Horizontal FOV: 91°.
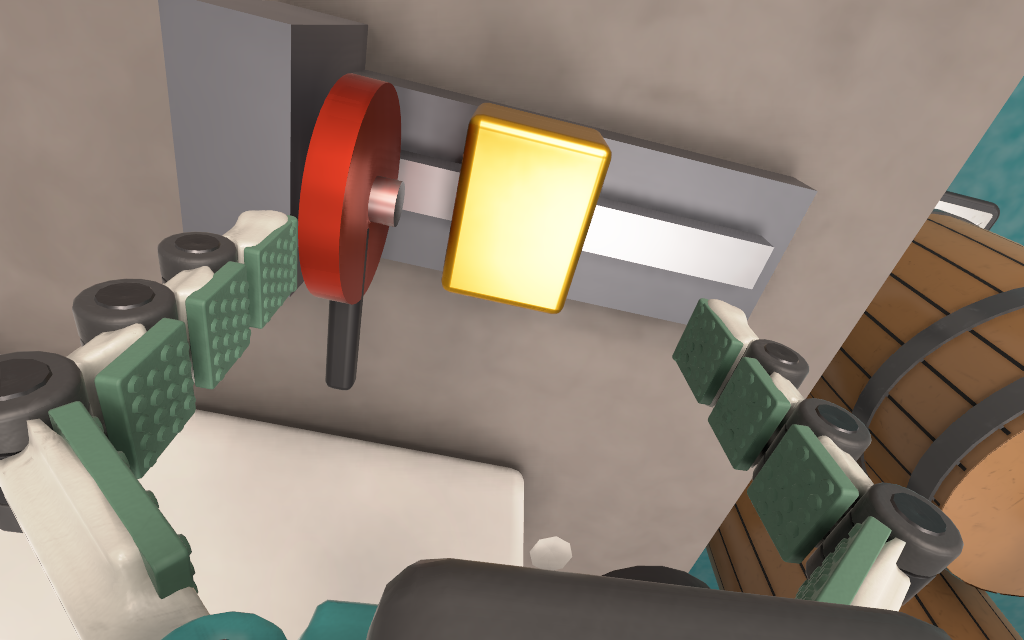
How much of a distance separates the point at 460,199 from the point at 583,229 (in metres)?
0.06

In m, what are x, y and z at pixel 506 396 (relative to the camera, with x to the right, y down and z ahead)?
(-0.005, 0.068, 0.447)

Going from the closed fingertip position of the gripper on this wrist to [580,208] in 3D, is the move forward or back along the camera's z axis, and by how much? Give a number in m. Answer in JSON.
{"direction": "forward", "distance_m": 0.100}

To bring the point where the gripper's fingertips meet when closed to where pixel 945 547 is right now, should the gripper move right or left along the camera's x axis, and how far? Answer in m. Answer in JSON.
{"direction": "right", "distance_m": 0.074}

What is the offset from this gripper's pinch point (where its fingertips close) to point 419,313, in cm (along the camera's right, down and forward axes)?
(-7.1, 0.3, 25.8)

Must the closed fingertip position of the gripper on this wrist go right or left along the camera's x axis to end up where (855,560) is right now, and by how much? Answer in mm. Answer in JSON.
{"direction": "right", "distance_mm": 56}

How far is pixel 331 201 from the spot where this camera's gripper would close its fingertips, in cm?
8.6

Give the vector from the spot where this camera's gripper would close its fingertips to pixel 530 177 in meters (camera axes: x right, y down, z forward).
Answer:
(0.012, -0.060, 0.093)

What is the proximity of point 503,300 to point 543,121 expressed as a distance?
9.4 cm

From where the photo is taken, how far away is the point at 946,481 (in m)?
0.56

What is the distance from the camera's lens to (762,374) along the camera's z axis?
0.12m

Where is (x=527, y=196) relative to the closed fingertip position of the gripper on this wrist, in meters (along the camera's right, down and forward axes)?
(0.011, -0.052, 0.097)

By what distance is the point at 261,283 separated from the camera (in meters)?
0.12

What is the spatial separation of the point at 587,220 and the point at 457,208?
6.5 cm

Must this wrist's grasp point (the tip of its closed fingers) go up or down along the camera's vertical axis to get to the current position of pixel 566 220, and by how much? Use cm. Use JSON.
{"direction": "up", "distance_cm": 4.1}

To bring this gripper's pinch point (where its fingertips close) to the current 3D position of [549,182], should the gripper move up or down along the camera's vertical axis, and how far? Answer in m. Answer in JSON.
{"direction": "up", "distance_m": 0.058}

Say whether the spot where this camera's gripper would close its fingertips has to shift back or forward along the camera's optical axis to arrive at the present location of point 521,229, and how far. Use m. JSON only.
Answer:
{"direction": "forward", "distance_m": 0.106}

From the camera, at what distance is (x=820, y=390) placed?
2.598ft

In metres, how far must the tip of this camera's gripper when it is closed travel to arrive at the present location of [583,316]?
0.26

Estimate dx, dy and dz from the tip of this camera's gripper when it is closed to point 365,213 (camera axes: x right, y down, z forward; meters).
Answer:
(-0.064, -0.040, 0.082)
